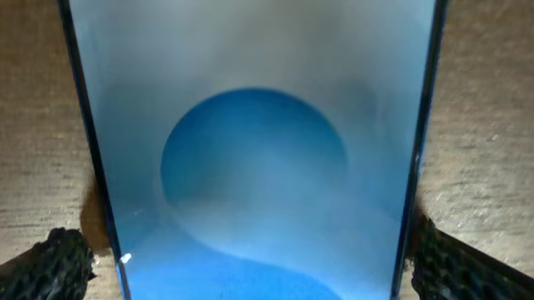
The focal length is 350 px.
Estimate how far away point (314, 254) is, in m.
0.093
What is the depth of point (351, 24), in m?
0.072
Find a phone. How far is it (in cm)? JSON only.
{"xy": [254, 47], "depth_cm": 7.3}
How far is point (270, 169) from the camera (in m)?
0.083
